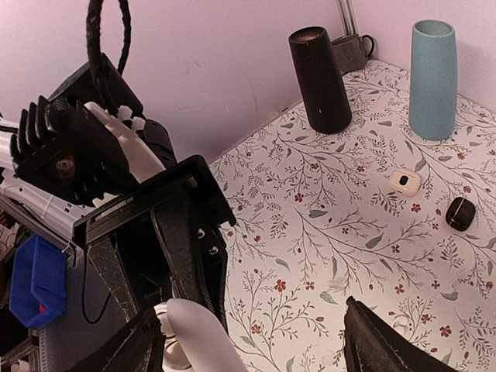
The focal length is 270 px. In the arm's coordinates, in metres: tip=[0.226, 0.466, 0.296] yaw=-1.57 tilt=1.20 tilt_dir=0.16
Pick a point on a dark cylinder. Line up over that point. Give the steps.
Dark cylinder: pixel (321, 83)
Going straight down, the gripper lands at: (333, 354)
Gap right in the picture ≈ 0.084 m, ignoring height (the point only appears left of the landing spot because of the viewpoint)
Gap up in the picture ≈ 0.411 m
Picture right, in the arm's axes = (cos(yaw), sin(yaw)) = (cos(-1.57), sin(-1.57)) = (0.001, -1.000)
Picture up, in the arm's axes = (-sin(yaw), cos(yaw)) = (1.000, 0.001)
Move = gap right × picture right + gap up × picture up = 0.084 × (0.001, -1.000) + 0.411 × (1.000, 0.001) = (0.411, -0.084) m
Target = tip + move = (0.226, 0.466) + (0.411, -0.084) = (0.637, 0.382) m
Distance to move = √(0.411² + (-0.084)²) = 0.419 m
Lined up before the move (within 0.02 m)? 0.419 ≥ 0.02, so no
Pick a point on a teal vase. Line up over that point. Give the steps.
Teal vase: pixel (435, 63)
Going straight down, the gripper lands at: (333, 354)
Gap right in the picture ≈ 0.265 m
Gap up in the picture ≈ 0.314 m
Picture right, in the arm's axes = (cos(yaw), sin(yaw)) = (cos(-1.57), sin(-1.57)) = (0.001, -1.000)
Picture up, in the arm's axes = (-sin(yaw), cos(yaw)) = (1.000, 0.001)
Move = gap right × picture right + gap up × picture up = 0.265 × (0.001, -1.000) + 0.314 × (1.000, 0.001) = (0.314, -0.265) m
Target = tip + move = (0.226, 0.466) + (0.314, -0.265) = (0.540, 0.201) m
Distance to move = √(0.314² + (-0.265)²) = 0.411 m
Lined up before the move (within 0.02 m)? 0.411 ≥ 0.02, so no
